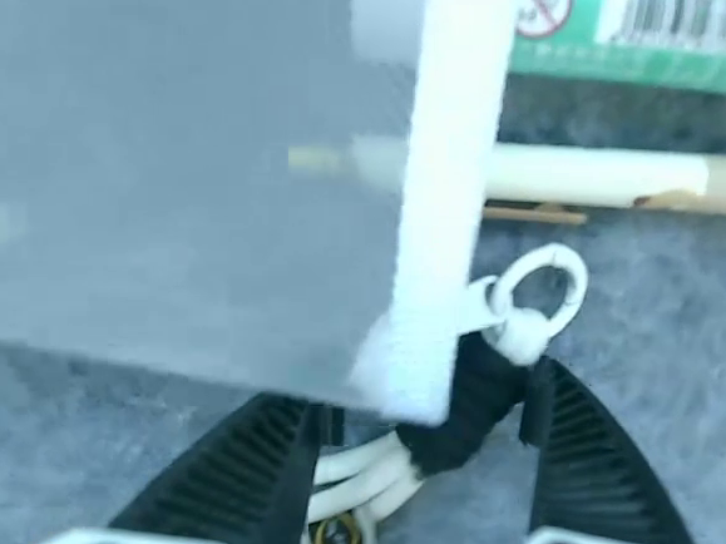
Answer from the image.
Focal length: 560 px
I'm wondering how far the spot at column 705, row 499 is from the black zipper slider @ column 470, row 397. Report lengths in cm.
About 6.5 cm.
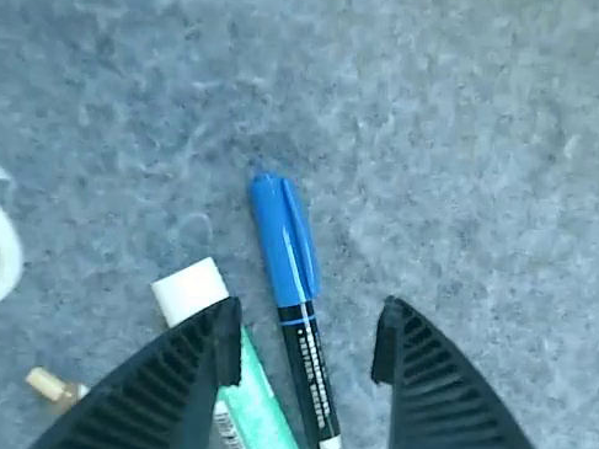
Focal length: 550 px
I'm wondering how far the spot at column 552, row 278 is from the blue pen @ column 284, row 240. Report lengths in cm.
About 8.7 cm.
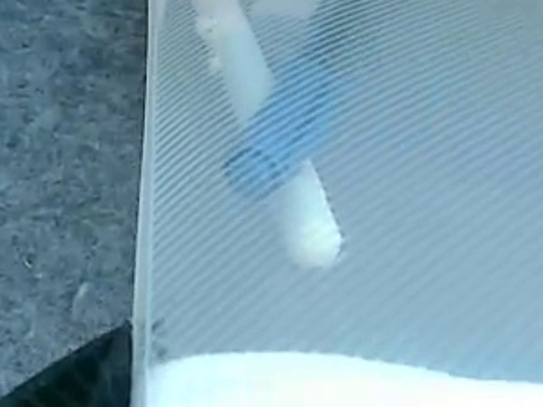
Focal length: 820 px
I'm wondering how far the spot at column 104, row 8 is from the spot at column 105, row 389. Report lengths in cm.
About 17.2 cm.
